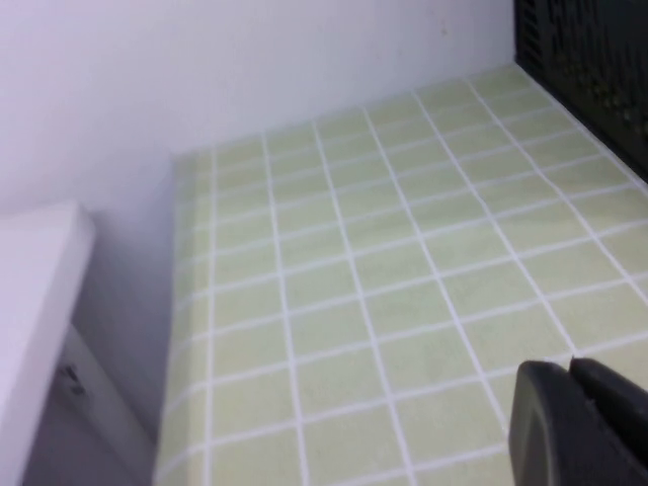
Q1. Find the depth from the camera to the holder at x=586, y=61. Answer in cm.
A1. ~45.8 centimetres

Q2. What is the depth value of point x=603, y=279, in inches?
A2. ~13.8 inches

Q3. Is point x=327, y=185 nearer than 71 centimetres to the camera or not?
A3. yes

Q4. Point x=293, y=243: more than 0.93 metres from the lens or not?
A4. no

